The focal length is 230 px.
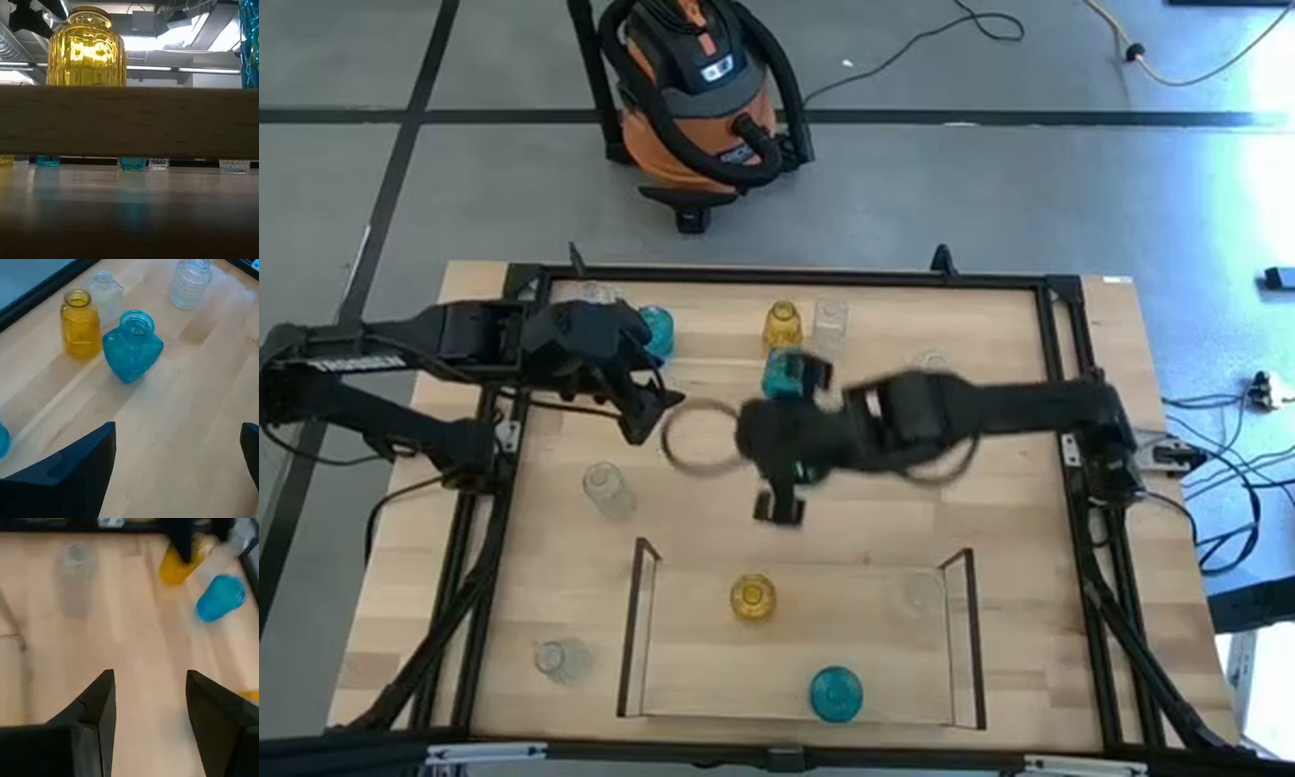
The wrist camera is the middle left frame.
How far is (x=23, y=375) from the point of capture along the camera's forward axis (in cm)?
39.5

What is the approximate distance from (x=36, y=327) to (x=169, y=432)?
298mm

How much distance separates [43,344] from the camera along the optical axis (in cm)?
42.3

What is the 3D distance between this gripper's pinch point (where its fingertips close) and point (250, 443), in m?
0.03

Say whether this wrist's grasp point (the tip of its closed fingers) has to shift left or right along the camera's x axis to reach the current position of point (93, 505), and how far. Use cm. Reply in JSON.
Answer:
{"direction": "left", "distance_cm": 3.5}

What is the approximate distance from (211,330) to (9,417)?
1.335 ft

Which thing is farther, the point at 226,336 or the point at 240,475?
the point at 226,336

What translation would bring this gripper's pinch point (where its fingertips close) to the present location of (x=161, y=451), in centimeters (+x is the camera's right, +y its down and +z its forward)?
(2.9, 8.0, 25.8)

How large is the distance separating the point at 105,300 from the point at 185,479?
0.32 metres

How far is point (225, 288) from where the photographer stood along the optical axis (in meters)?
0.54

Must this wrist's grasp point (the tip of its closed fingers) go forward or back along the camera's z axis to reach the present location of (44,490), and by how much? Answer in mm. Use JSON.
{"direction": "back", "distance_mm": 54}

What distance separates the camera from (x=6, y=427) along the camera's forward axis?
0.36m

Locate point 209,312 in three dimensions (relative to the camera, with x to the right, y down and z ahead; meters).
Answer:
(0.179, -0.170, 0.503)

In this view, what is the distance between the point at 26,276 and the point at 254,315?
1.63 metres

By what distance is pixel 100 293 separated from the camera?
1.279ft

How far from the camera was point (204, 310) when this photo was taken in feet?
1.65

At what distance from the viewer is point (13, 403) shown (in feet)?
1.23

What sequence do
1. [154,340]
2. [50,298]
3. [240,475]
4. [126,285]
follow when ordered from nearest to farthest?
[154,340] → [240,475] → [50,298] → [126,285]

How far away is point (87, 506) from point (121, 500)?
284 mm

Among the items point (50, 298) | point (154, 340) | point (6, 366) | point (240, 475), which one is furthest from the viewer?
point (50, 298)

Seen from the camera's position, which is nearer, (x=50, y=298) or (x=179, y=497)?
(x=179, y=497)

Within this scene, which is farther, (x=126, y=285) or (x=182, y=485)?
(x=126, y=285)

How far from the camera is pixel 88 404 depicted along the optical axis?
0.39 metres

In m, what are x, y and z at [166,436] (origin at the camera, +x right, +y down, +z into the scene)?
(0.061, 0.079, 0.376)

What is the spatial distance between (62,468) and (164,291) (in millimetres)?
516

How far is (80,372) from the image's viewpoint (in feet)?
1.34

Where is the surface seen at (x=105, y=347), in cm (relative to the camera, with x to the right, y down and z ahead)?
(-3.2, -5.9, 34.1)
